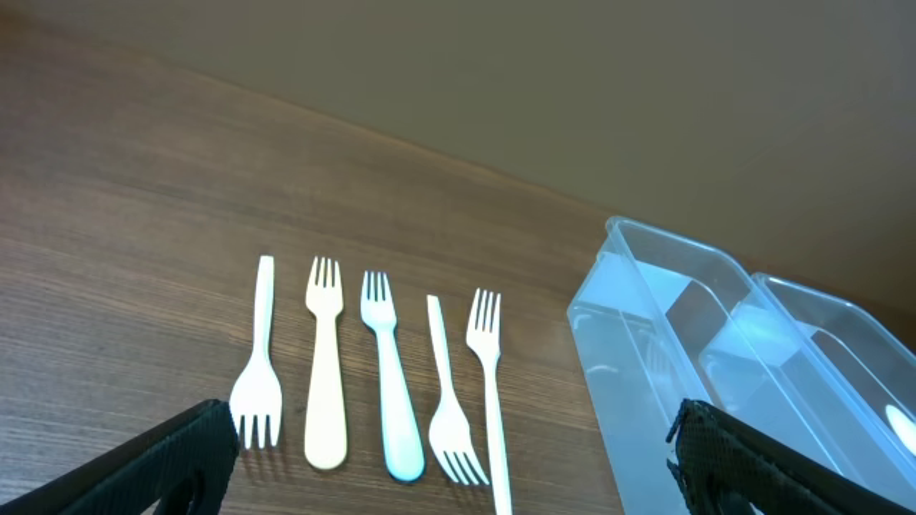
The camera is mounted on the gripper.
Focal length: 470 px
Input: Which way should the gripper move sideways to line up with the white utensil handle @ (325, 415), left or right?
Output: Left
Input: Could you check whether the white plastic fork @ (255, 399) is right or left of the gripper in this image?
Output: Left
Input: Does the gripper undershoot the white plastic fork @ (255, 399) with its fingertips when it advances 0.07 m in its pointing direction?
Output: Yes
